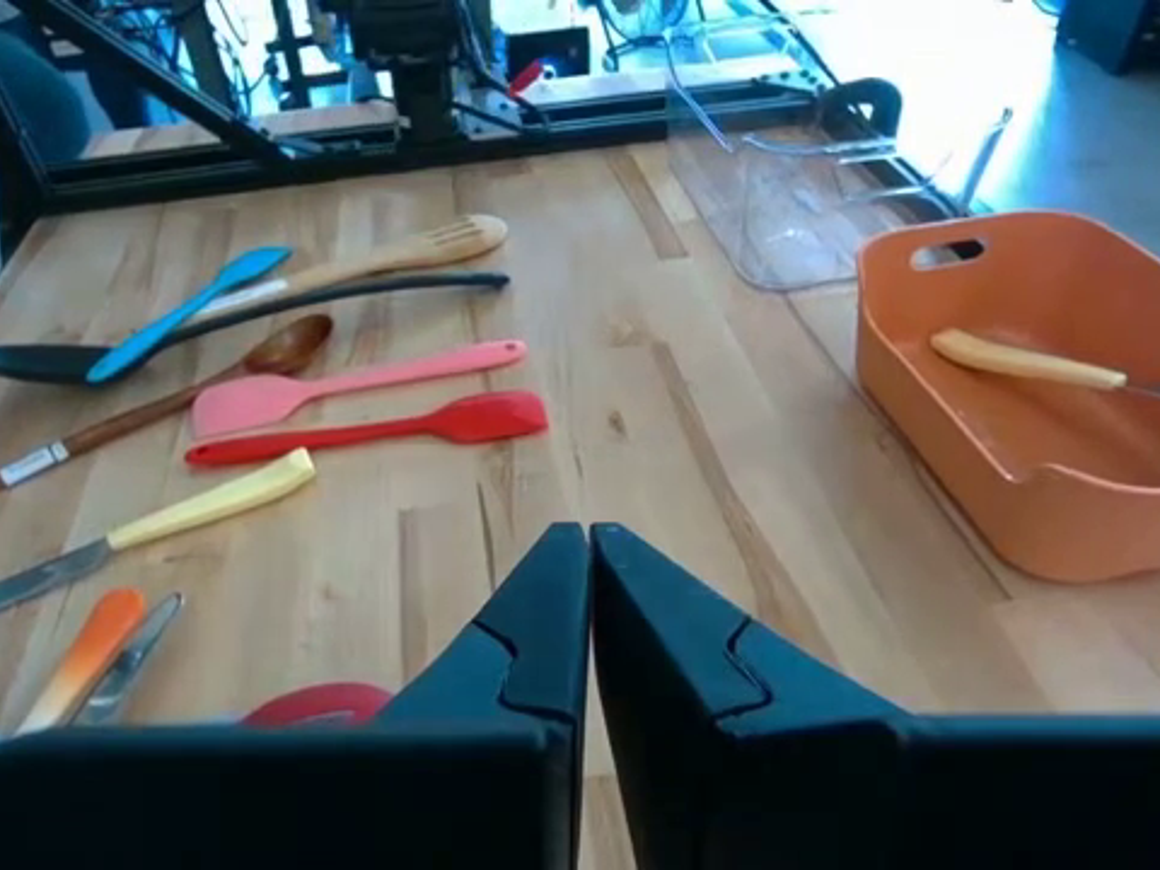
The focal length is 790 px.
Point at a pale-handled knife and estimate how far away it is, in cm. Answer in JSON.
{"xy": [1110, 383], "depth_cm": 38.7}
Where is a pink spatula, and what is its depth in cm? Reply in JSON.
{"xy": [363, 380], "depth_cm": 49.4}
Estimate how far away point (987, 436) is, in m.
0.424
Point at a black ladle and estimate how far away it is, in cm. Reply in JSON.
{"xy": [322, 296], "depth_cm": 54.0}
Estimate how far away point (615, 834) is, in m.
0.293
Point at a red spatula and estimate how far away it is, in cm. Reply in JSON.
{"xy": [378, 431], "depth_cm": 45.8}
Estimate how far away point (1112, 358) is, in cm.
42.8
